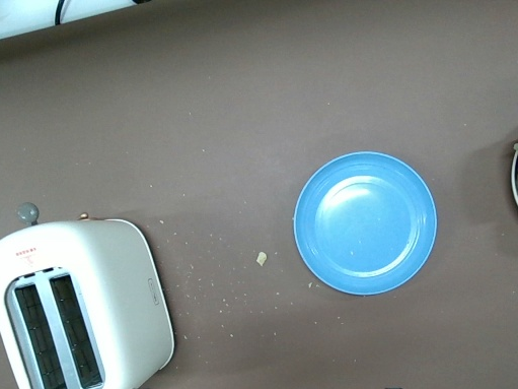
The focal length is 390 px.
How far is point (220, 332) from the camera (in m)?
0.588
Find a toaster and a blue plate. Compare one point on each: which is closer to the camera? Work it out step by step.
Toaster: at (78, 299), depth ~ 42.6 cm
Blue plate: at (366, 217), depth ~ 56.3 cm
Comparison: 42.6 < 56.3
Closer: toaster
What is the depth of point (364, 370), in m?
0.583
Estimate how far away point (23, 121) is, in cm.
58.0
